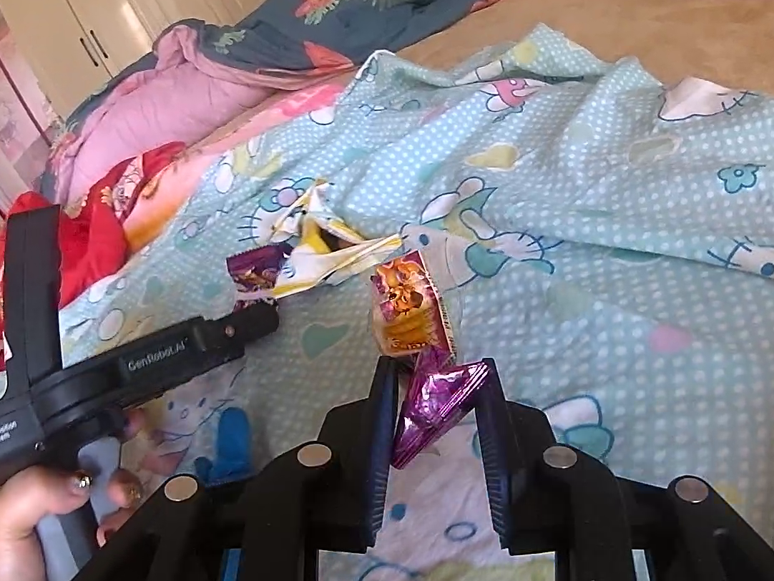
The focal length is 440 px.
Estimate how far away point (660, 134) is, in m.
0.222
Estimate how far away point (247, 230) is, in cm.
33.8
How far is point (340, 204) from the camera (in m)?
0.290
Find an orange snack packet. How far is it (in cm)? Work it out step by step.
Pixel: (408, 310)
Edges: (371, 320), (440, 301)
Apparent span = √((440 - 371)² + (320 - 301)²) = 72 px
Physical span ≈ 2.6 cm
Distance from the camera = focal length × physical span / apparent span = 440 × 2.6 / 72 = 15.9 cm
